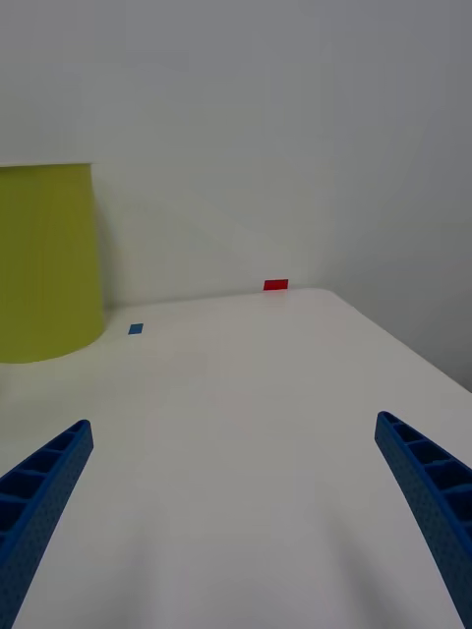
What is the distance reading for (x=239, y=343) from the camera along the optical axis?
0.500 metres

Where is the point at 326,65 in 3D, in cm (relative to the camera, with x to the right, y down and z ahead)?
(13.6, -37.0, 56.4)

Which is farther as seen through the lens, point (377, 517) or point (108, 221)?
point (108, 221)

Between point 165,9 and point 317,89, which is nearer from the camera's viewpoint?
point 165,9

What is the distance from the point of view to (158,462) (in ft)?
0.995

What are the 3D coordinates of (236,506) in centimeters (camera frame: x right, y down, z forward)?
(0.1, 13.0, 26.0)

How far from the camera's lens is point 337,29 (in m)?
0.548

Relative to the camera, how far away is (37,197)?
0.413m

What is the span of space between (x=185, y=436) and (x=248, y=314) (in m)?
0.290

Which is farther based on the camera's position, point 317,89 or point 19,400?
point 317,89

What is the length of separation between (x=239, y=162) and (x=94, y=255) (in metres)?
0.267

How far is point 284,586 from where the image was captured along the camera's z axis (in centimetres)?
20.9

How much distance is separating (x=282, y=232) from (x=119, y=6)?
15.18 inches

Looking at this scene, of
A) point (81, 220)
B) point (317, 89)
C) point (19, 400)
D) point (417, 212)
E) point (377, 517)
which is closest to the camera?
point (377, 517)

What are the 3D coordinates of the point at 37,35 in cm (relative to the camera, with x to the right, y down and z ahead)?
(-25.5, -36.3, 49.6)

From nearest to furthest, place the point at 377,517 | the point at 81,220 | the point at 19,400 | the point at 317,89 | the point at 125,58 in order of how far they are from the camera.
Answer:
the point at 377,517 → the point at 19,400 → the point at 81,220 → the point at 125,58 → the point at 317,89

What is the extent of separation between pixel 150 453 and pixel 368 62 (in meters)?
0.617

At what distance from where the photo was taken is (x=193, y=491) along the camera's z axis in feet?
0.899

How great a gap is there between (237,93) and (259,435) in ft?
1.601

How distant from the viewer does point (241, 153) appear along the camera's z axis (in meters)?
0.599

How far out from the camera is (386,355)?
45.1 cm

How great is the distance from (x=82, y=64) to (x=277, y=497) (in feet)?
1.899

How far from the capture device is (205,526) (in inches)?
9.72
